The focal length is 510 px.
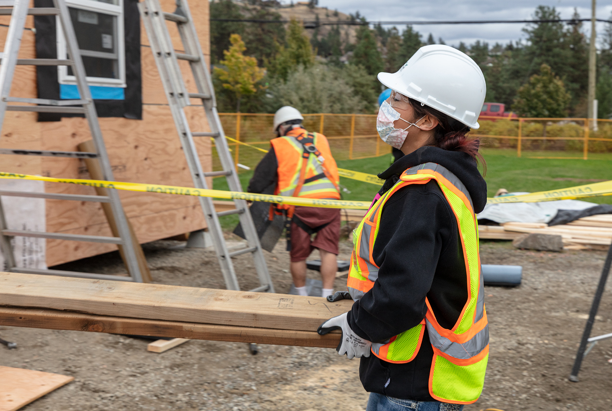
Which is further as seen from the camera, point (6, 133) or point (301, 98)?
point (301, 98)

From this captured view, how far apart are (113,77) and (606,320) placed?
6012 mm

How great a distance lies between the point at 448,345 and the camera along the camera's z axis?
1564mm

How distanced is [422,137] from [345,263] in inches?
207

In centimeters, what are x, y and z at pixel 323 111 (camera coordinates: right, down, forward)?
(115, -624, 3388)

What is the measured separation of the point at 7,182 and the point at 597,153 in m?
25.9

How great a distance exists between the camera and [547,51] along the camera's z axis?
210 ft

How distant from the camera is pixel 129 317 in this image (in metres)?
2.06

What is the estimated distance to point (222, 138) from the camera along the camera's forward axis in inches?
206

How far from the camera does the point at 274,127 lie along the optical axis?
5656mm

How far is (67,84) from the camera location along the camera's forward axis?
5156 mm

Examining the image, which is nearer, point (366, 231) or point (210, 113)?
point (366, 231)

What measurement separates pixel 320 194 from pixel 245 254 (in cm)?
259

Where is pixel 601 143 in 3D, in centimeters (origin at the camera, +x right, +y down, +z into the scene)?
(1407, -296, 2439)

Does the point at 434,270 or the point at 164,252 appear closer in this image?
the point at 434,270

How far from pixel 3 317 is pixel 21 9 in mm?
2489

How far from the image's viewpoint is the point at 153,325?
204 centimetres

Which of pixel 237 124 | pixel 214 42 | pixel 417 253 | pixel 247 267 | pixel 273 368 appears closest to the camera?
pixel 417 253

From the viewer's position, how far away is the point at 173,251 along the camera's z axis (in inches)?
293

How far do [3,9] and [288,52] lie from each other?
137 feet

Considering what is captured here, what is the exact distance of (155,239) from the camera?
256 inches

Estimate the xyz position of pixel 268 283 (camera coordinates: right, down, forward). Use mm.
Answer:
(-380, 790, 5184)

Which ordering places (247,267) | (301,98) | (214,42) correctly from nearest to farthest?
(247,267) → (301,98) → (214,42)
